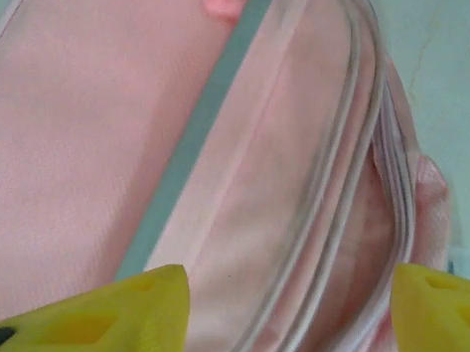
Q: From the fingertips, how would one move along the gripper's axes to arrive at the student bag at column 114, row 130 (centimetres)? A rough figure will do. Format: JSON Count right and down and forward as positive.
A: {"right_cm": -7, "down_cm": 0, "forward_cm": 8}
